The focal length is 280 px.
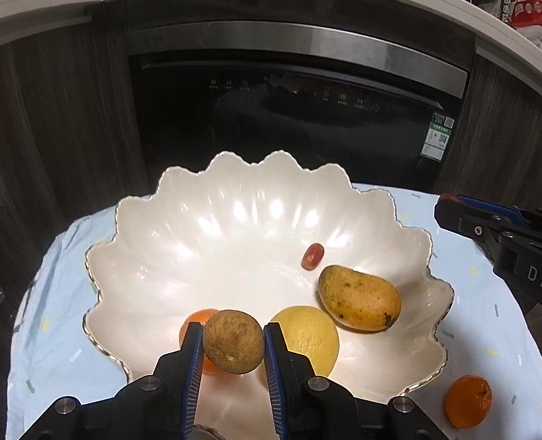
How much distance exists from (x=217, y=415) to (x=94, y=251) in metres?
0.146

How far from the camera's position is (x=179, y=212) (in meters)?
0.262

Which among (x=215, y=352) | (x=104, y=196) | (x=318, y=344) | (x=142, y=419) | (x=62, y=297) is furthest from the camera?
(x=104, y=196)

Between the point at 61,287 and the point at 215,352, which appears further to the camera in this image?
the point at 61,287

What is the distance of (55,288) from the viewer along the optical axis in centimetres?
21.3

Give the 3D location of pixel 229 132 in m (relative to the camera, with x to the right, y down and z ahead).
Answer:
(-0.071, -0.162, 0.501)

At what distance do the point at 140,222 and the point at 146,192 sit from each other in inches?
16.98

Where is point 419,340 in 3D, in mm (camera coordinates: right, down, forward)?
(114, 84, 177)

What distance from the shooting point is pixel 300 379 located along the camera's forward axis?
7.6cm

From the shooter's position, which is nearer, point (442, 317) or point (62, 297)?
point (442, 317)

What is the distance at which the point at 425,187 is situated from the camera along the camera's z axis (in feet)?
1.565

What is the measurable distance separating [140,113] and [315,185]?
400 millimetres

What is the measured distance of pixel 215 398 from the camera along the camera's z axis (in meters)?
0.157

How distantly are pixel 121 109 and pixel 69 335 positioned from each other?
46.3 centimetres

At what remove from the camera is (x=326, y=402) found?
0.063 m

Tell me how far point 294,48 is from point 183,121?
0.247 meters

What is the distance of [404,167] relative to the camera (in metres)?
0.466

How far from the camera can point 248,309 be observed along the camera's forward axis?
0.230m

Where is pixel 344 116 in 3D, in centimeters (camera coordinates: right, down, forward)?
(12.5, -17.2, 43.9)

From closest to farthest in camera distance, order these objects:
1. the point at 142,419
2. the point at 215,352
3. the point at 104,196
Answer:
the point at 142,419 < the point at 215,352 < the point at 104,196

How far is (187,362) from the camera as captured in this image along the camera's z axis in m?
0.080

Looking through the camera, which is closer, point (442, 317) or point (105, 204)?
point (442, 317)

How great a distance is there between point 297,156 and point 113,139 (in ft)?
1.218
